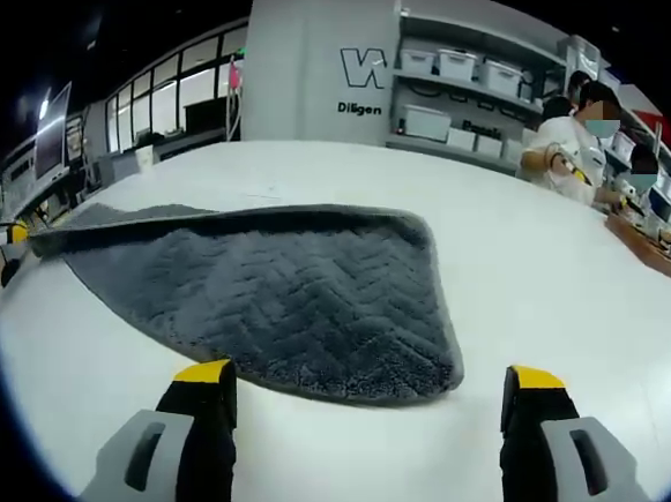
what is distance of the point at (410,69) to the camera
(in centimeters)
Roughly 153.6 centimeters.
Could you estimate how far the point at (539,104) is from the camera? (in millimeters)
Approximately 1312 millimeters.
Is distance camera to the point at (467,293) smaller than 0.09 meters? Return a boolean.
False
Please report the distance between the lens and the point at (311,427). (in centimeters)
Its depth is about 10.0 centimeters.
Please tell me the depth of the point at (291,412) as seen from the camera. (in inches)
The camera is 4.2 inches from the point at (291,412).
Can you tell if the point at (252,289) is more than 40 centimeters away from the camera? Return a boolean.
False
